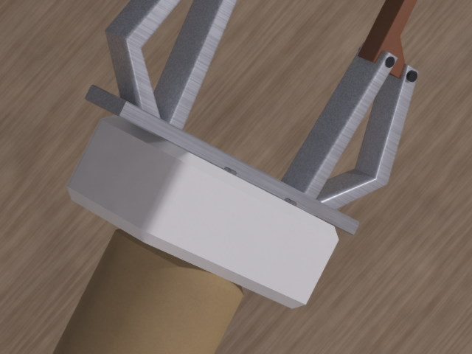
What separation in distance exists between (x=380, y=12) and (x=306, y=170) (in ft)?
0.224

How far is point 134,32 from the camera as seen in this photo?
61.8 cm

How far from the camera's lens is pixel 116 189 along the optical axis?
64.1cm

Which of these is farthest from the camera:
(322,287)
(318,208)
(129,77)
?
(322,287)

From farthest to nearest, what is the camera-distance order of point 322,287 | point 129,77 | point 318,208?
point 322,287 → point 318,208 → point 129,77

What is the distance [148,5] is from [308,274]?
0.125m

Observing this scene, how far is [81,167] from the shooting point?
2.159 feet

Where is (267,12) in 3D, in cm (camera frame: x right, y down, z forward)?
(2.8, -14.6, 161.2)

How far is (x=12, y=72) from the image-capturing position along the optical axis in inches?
63.28

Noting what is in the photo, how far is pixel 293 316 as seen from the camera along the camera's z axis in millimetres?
1589

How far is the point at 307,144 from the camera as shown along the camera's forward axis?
0.700 meters

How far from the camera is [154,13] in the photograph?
2.037 feet

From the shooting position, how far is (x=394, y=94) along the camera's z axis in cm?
70.9

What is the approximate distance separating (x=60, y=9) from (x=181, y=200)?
1007 mm

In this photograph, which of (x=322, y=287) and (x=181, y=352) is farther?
(x=322, y=287)

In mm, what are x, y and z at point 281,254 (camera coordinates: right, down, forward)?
(17, 28, 665)

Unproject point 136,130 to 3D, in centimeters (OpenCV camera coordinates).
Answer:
(-3.6, -1.6, 64.8)

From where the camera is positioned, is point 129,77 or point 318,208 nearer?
point 129,77

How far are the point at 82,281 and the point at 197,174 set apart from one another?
0.975 m

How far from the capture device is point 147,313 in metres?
0.646

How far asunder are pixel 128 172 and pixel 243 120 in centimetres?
96.7

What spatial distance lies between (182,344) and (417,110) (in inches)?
38.53

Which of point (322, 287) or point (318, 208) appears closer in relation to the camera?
point (318, 208)
